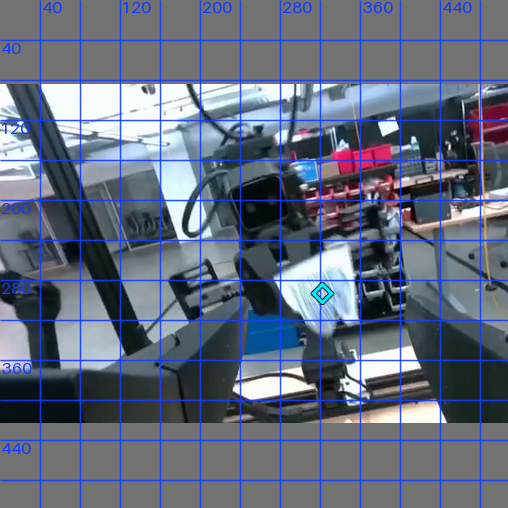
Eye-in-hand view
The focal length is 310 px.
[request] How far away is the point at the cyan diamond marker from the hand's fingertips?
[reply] 3.1 inches away.
